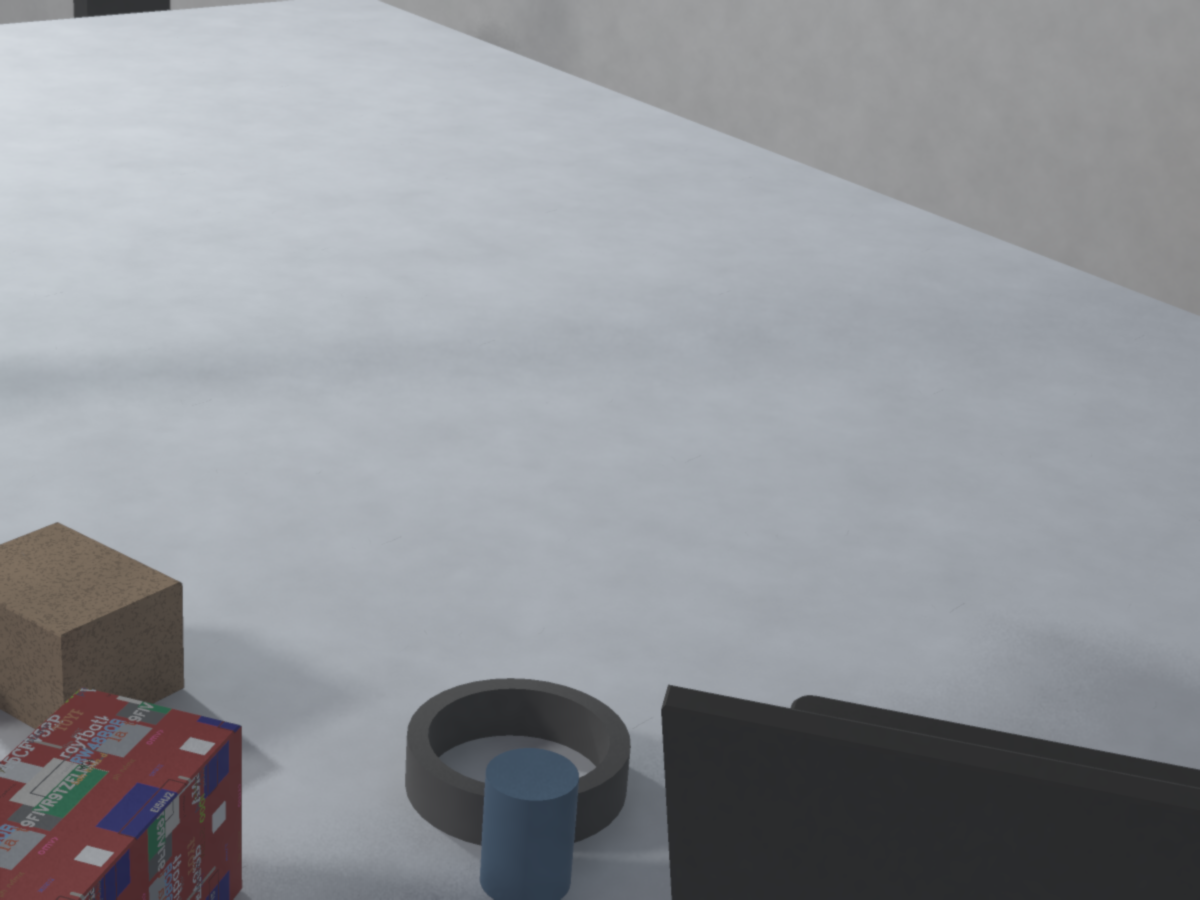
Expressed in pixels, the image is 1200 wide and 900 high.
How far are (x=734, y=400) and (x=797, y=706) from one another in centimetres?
38.0

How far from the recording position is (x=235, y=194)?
5.113 ft

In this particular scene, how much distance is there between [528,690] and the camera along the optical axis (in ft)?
2.866

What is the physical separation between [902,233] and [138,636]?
0.884 meters

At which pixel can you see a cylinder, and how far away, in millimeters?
(528,825), 756 millimeters

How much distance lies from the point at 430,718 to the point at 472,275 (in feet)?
2.059

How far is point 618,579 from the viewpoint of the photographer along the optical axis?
1.023 metres

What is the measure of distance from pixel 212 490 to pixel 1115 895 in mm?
652

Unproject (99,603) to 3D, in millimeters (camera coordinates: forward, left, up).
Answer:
(853, 213, -65)

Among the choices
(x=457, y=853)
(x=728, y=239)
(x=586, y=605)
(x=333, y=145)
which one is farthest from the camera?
(x=333, y=145)

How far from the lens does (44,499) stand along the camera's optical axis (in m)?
1.059

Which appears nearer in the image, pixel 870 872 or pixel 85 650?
pixel 870 872

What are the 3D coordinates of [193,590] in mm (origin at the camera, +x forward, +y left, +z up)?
(982, 199, -69)

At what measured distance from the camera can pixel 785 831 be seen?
561mm

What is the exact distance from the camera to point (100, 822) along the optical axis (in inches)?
26.69

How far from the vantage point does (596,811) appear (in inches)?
32.09

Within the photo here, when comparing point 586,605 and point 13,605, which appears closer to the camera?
point 13,605

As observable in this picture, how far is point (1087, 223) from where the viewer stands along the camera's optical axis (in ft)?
9.906
